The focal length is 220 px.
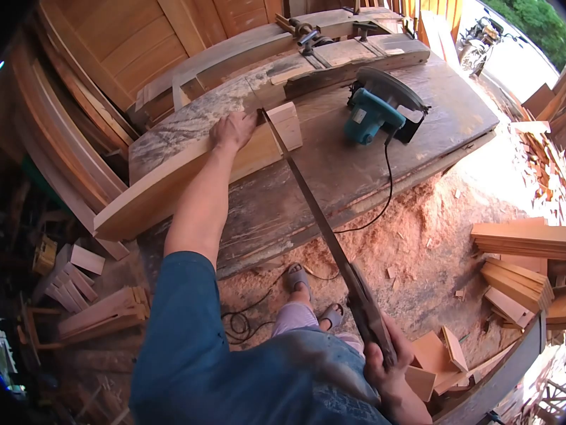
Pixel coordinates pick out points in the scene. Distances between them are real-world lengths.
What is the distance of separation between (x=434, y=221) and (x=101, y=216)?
1.77m

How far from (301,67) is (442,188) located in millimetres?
1297

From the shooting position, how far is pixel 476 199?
1.23 meters

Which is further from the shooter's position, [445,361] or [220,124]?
[445,361]

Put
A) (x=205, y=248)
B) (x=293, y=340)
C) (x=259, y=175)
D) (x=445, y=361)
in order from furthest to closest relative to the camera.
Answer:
(x=445, y=361) > (x=259, y=175) > (x=293, y=340) > (x=205, y=248)

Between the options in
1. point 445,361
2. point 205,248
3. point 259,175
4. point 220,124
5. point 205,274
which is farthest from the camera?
point 445,361

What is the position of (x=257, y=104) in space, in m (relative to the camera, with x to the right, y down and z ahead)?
(-0.094, -0.388, 0.712)

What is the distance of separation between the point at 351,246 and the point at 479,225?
1076 mm

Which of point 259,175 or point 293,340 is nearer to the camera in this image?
point 293,340

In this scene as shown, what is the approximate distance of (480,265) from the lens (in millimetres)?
1096

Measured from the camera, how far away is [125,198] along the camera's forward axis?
0.49 metres

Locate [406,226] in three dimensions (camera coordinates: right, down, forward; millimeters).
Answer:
(797, 86, 1240)

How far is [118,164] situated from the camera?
1.41 m

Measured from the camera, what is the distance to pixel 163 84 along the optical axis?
3.669 feet

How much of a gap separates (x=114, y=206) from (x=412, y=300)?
159.7 cm

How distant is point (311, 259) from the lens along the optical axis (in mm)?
1318

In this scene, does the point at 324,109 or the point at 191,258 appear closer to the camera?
the point at 191,258

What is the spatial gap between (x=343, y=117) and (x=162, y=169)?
1.811ft

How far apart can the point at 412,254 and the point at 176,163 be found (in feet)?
4.58

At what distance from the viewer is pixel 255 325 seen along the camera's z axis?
51.01 inches

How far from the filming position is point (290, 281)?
129.8 centimetres

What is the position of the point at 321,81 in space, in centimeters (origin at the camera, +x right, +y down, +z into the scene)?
(12.7, -44.7, 63.5)

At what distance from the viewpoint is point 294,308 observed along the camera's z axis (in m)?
0.72
